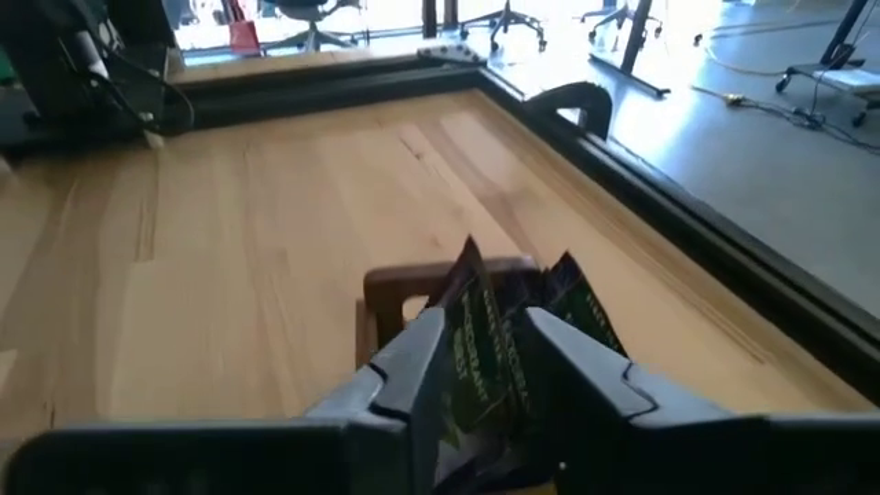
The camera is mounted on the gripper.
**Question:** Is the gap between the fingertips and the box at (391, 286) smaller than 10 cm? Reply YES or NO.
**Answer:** YES

